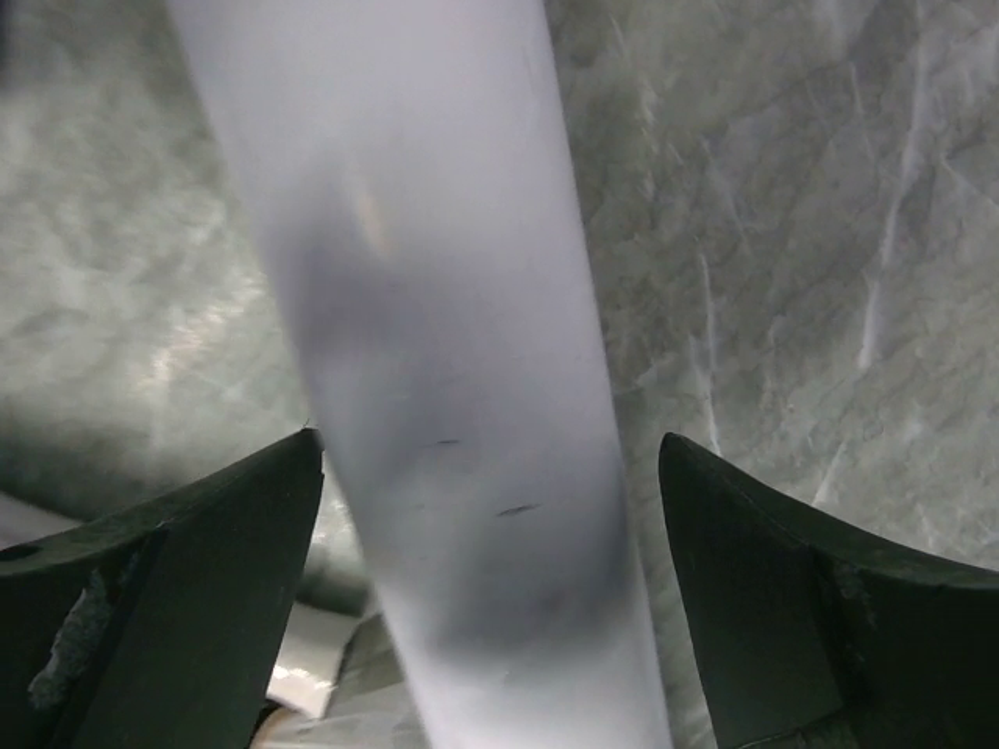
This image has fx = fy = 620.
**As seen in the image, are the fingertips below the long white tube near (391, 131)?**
Yes.

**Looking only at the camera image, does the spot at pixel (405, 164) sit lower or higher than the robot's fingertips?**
Higher.

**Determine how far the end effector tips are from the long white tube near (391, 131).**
Approximately 78 mm.

